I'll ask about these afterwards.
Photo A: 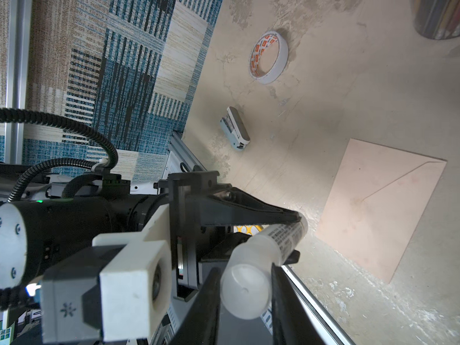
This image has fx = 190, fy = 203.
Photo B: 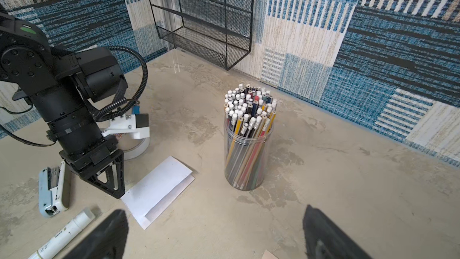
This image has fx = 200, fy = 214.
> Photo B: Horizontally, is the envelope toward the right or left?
left
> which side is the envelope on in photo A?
right
